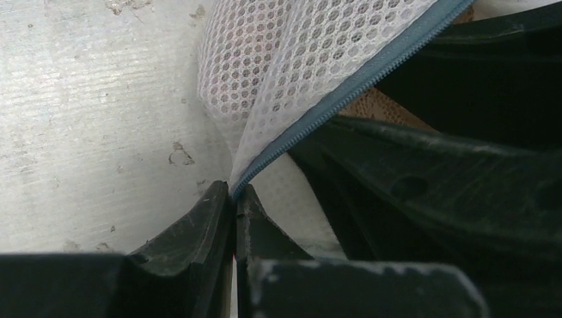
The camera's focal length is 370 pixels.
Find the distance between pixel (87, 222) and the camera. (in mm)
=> 172 mm.
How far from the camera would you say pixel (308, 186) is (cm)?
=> 21 cm.
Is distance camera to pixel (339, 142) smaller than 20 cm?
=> Yes.
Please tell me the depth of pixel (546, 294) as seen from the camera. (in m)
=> 0.07 m.
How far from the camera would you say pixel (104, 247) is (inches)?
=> 7 in.
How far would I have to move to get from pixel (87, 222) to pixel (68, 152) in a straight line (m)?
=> 0.03 m.
